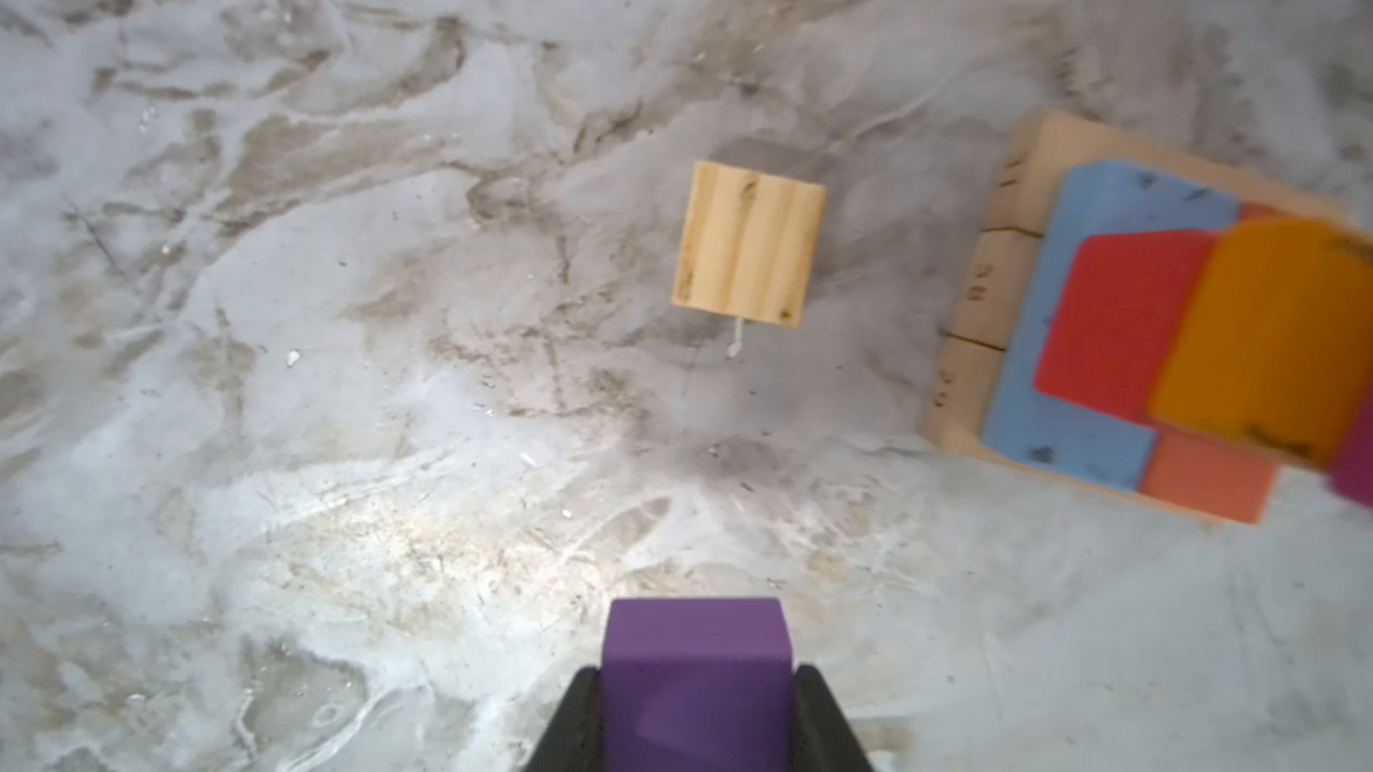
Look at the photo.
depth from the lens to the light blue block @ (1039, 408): 4.8 in
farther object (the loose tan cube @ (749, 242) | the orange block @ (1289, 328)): The loose tan cube
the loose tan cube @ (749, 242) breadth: 1.2 in
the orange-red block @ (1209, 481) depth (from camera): 4.9 in
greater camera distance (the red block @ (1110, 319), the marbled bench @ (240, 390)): The marbled bench
